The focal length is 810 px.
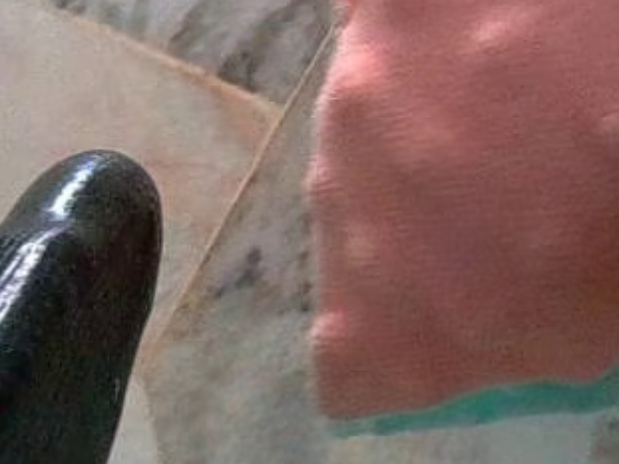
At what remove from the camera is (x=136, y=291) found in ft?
0.304

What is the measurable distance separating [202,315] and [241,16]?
23.3 cm

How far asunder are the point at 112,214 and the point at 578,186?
57mm

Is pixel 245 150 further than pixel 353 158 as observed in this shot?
Yes

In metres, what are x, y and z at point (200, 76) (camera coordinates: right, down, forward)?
(-0.086, -0.120, 0.618)

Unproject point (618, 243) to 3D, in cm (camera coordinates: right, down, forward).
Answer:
(4.0, 0.2, 10.2)

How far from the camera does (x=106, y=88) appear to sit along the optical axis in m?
0.629

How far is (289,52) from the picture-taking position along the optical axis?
2.002 feet

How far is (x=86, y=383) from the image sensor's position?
0.077 meters

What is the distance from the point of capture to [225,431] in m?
0.553

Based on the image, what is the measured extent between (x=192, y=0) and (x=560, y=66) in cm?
57.2

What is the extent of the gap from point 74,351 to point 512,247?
0.191ft

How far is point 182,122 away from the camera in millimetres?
612

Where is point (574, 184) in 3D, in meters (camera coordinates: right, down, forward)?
(0.034, -0.006, 0.101)

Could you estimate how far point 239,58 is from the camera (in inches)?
24.24

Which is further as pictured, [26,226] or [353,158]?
[353,158]

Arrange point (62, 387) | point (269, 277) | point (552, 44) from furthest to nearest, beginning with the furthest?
point (269, 277)
point (552, 44)
point (62, 387)

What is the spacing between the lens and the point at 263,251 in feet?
1.896

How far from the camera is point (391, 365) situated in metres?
0.122

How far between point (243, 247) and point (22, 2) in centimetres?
28.8

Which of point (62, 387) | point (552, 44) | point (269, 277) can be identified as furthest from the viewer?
point (269, 277)

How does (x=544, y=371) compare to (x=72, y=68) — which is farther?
(x=72, y=68)
